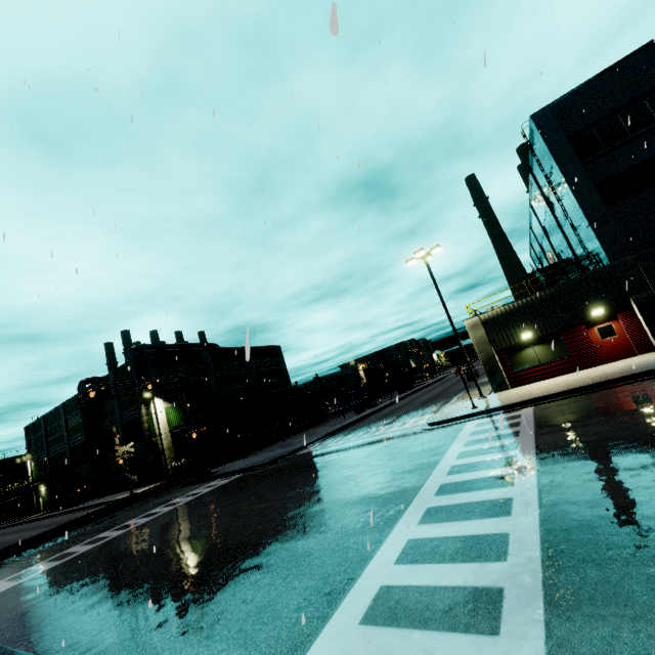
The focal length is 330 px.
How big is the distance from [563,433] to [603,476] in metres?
3.63

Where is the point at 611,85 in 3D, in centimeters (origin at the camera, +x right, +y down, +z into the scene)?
(1551, -1322, 1789)

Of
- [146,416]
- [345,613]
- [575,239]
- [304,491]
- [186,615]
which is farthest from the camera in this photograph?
[146,416]

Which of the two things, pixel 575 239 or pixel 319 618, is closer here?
pixel 319 618

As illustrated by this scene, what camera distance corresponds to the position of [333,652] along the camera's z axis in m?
4.20

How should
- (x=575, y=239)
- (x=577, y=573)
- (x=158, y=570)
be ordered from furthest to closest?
(x=575, y=239) > (x=158, y=570) > (x=577, y=573)

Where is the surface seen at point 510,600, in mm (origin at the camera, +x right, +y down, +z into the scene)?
(2290, 3419, 4105)

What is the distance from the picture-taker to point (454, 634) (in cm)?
387

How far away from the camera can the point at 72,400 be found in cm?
4916

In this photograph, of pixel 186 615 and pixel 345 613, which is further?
pixel 186 615

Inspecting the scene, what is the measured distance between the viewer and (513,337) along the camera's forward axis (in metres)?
20.1

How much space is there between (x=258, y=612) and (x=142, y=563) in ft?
23.8

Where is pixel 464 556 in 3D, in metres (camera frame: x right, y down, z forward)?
(2.22, 3.72, 5.32)

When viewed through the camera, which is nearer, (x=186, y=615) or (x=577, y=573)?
(x=577, y=573)

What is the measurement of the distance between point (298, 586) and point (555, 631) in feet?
13.8

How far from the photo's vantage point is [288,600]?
18.7 feet

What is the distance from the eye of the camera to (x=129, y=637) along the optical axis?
623 cm

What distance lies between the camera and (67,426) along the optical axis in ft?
164

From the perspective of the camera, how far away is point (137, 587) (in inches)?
336

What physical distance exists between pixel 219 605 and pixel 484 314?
20010 millimetres

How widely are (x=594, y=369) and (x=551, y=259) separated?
2437 centimetres

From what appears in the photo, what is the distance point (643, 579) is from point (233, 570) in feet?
24.8

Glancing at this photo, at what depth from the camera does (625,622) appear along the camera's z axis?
3.33m
